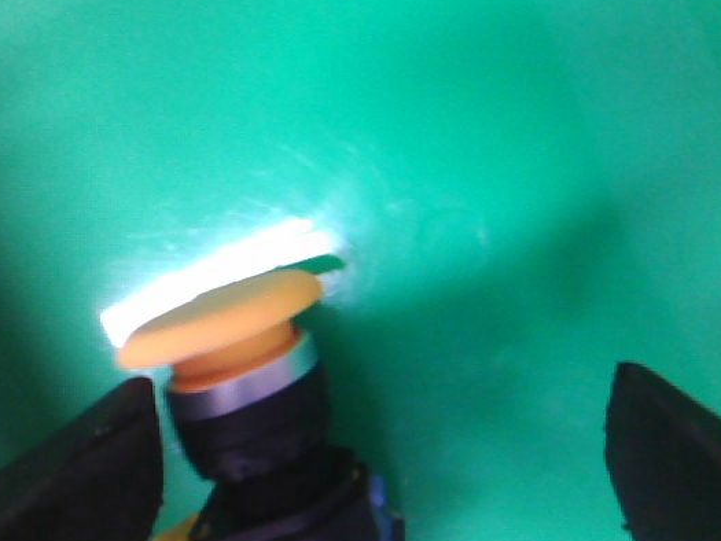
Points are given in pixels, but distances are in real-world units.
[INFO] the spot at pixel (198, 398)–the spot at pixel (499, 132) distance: 8.3 centimeters.
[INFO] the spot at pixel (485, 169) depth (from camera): 14.7 centimeters.
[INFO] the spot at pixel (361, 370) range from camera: 15.2 centimeters.
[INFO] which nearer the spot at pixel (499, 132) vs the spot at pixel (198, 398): The spot at pixel (198, 398).
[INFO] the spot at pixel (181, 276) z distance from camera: 15.1 centimeters.
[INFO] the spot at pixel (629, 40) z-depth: 14.4 centimeters.
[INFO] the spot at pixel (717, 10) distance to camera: 14.3 centimeters.
